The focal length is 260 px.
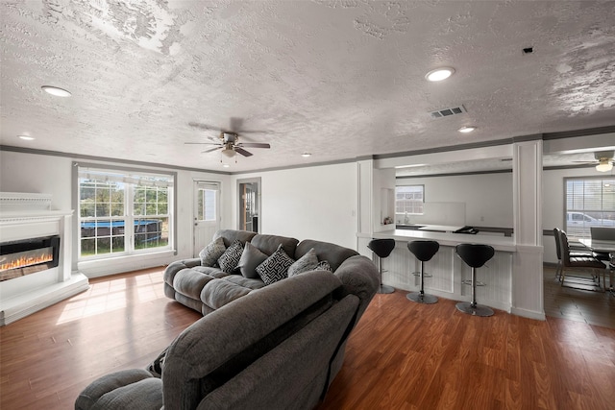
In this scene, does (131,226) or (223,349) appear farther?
(131,226)

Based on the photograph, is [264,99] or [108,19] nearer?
[108,19]

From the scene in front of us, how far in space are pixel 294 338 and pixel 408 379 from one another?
1.57 meters

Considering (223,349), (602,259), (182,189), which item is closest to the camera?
(223,349)

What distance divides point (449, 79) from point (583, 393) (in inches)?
105

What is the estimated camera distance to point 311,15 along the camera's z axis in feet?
4.21

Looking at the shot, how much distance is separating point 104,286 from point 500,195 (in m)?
8.75

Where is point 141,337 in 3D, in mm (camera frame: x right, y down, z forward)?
(-1834, 1468, 2896)

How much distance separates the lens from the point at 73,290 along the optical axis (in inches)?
163

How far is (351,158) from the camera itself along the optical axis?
207 inches

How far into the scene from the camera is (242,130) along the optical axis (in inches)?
127

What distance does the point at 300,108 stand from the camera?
8.28ft

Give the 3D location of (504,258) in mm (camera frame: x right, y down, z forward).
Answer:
(2807, 769, 3738)

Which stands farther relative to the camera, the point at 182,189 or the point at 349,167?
the point at 182,189

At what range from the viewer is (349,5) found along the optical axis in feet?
4.00

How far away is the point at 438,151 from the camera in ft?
13.9

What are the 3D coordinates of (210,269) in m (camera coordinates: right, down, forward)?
(-1.41, 0.94, 3.83)

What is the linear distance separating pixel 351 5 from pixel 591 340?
160 inches

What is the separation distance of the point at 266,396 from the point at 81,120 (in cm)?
344

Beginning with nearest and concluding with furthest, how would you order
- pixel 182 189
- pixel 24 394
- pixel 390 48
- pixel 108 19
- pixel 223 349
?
1. pixel 223 349
2. pixel 108 19
3. pixel 390 48
4. pixel 24 394
5. pixel 182 189

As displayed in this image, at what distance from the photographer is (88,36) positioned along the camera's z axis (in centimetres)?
143

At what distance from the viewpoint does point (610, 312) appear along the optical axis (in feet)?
11.6

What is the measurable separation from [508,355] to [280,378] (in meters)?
2.63
